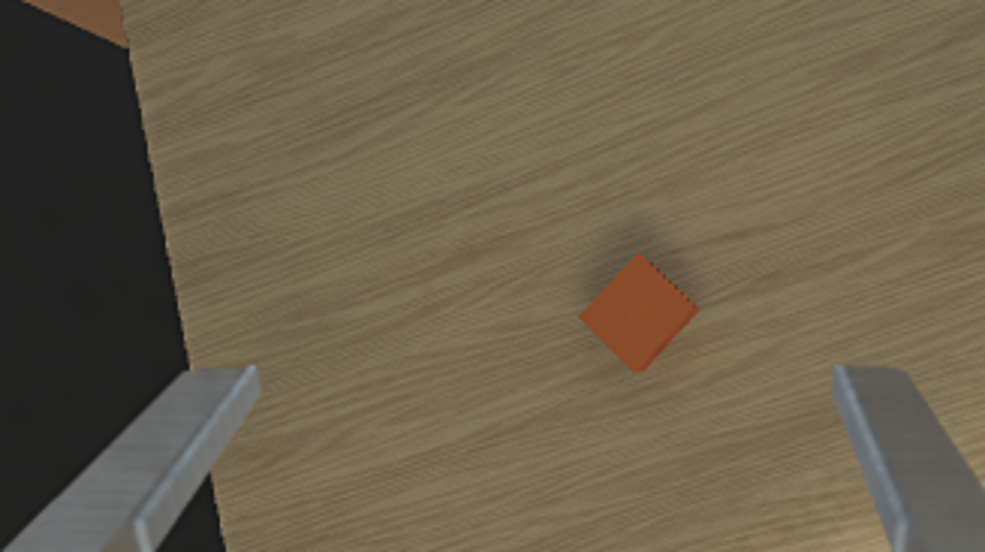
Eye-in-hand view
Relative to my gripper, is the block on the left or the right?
right
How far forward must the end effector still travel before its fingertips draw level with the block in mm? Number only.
256
